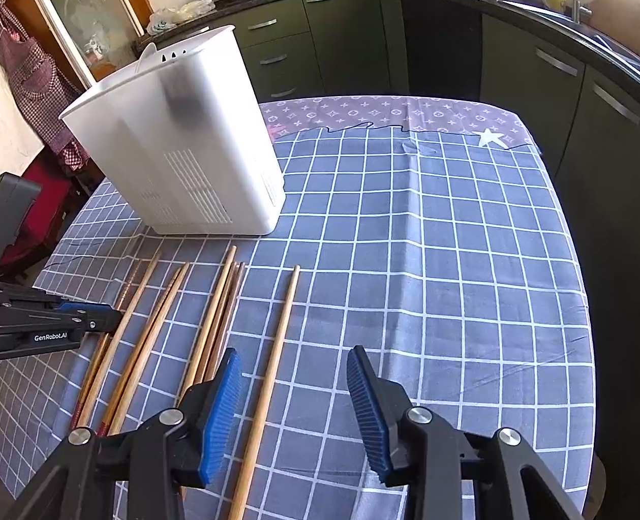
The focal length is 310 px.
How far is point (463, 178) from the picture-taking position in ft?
0.845

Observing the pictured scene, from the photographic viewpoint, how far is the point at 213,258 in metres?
0.252

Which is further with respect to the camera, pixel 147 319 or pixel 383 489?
pixel 147 319

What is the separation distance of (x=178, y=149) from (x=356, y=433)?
206 mm

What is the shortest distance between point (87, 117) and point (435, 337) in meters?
0.276

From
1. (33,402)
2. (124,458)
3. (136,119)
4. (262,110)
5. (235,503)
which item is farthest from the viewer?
(262,110)

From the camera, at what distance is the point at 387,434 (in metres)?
0.071

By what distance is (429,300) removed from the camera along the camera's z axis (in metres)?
0.197

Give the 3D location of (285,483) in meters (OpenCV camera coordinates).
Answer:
(-0.017, 0.126, 0.144)

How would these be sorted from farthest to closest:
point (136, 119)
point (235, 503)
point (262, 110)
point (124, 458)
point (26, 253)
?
point (26, 253)
point (262, 110)
point (136, 119)
point (235, 503)
point (124, 458)

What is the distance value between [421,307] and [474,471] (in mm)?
137

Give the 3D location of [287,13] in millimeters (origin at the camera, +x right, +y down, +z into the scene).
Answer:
(-124, -1264, 1229)

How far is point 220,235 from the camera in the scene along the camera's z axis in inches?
10.47

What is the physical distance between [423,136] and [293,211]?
0.534ft

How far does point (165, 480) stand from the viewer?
0.048 meters

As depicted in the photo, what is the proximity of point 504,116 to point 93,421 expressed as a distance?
1.750ft

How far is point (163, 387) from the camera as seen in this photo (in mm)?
190

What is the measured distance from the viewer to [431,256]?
0.710ft

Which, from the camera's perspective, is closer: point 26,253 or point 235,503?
point 235,503

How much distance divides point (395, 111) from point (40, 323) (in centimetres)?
39.6

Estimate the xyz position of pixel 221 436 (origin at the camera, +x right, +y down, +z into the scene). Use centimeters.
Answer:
(-2.7, 5.0, 7.6)

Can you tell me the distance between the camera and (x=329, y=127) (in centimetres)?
33.8

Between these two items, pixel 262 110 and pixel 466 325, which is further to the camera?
pixel 262 110
